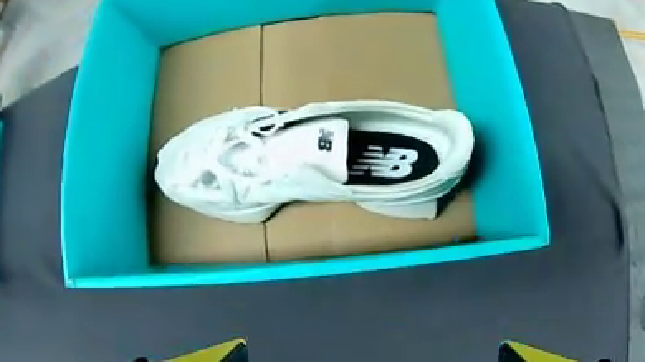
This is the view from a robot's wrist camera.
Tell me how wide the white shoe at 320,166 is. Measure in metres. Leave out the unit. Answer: 0.075
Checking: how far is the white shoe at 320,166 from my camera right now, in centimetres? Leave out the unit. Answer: 24.5
